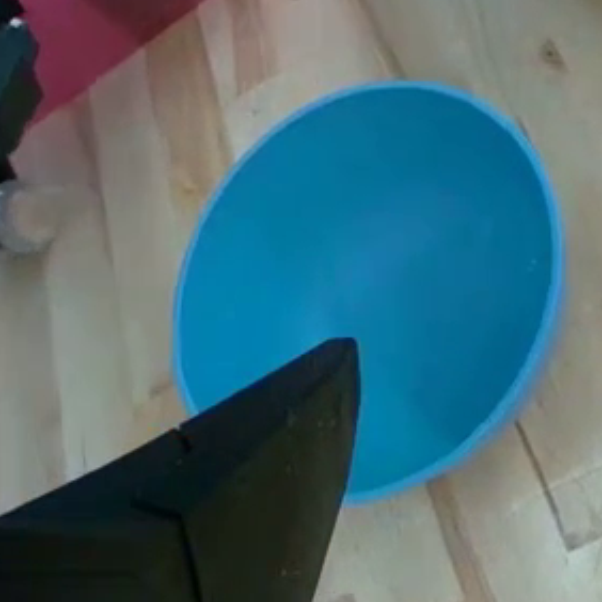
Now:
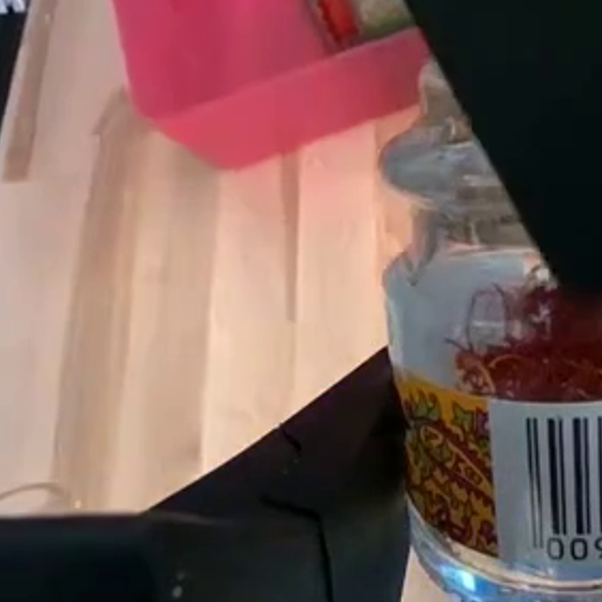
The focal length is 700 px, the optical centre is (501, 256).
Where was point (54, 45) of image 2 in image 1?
out of view
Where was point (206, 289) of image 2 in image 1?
[42, 273]
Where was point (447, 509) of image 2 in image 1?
moved
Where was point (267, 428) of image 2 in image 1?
[108, 363]
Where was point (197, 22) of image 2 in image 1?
out of view
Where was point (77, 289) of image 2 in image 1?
out of view
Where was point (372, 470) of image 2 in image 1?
on the gripper
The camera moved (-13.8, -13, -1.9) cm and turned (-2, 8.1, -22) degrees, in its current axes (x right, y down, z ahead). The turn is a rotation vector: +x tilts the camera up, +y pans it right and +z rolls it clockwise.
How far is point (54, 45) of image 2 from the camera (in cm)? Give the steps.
In image 1: out of view, so can't triangulate
Depth by eye ≈ 44.2 cm
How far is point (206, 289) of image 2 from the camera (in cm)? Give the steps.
In image 1: (42, 273)
Lens distortion: small
With the camera's turn undone = (42, 273) rotated by (2, -8.1, 22) degrees = (-79, 36)
Parallax in x = -79 - 206 = -285 px
Pixels from centre = -79 - 501 = -580 px
Depth = (focal length · move right - pixels from centre · move ahead) / parallax = (700 · (-13.8) - (-580) · (-1.9)) / (-285) = (-9660 - 1102) / (-285) = -10762 / (-285) = 37.8 cm
